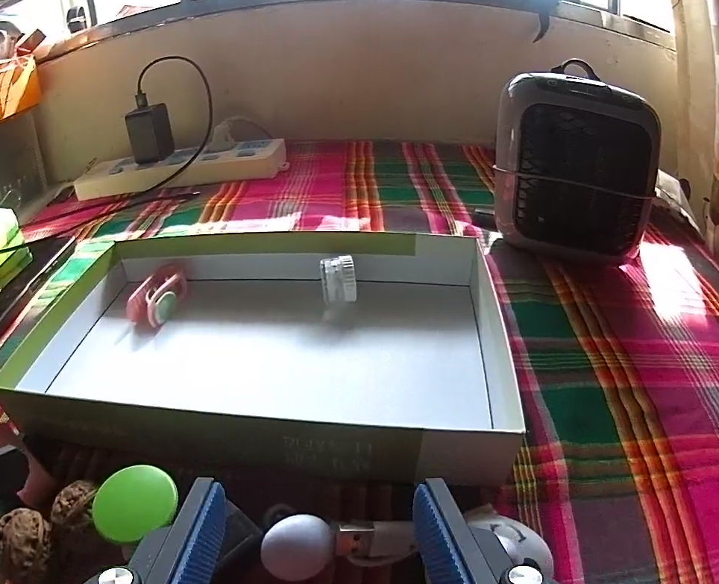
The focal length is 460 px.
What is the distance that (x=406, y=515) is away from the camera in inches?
6.24

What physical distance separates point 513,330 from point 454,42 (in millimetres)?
416

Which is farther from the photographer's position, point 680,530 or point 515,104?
point 515,104

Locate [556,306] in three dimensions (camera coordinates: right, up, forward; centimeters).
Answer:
(12.4, -0.5, 27.2)

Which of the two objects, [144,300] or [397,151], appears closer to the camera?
[144,300]

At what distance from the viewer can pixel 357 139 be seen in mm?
574

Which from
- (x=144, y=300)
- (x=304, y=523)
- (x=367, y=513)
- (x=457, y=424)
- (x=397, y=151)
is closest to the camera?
(x=304, y=523)

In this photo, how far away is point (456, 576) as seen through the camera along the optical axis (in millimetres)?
74

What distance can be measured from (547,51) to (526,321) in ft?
1.398

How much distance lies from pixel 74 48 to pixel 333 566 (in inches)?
27.22

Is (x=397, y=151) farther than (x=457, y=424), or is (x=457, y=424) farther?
(x=397, y=151)

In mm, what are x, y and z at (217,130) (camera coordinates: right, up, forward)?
(-155, 188, 483)

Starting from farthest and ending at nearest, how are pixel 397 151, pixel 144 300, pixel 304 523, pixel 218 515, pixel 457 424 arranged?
pixel 397 151, pixel 144 300, pixel 457 424, pixel 304 523, pixel 218 515

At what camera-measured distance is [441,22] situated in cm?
48.8

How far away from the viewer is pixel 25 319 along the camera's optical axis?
27.6cm

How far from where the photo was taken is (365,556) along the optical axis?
140mm

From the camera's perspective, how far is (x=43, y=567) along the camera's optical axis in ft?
0.386

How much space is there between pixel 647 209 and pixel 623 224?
2.3 centimetres

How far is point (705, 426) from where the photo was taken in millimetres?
187

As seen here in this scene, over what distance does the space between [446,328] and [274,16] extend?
46.0 centimetres

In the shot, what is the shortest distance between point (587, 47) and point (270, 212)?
0.464 meters

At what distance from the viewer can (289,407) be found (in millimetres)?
203

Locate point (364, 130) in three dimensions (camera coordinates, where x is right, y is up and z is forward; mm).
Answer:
(9, 209, 569)
